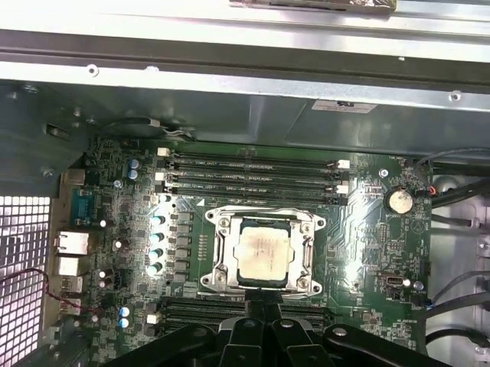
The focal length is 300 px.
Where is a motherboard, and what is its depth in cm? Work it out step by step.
Position in the image: (181, 225)
Endpoints: (59, 251), (428, 255)
Size in pixels = √((428 - 59)² + (255 - 251)²) = 369 px
Actual size ≈ 30.8 cm
Depth = focal length · actual size / size in pixels = 300 · 30.8 / 369 = 25.0 cm
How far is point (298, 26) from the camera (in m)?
0.12
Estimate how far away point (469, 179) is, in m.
0.28
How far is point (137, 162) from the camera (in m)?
0.26
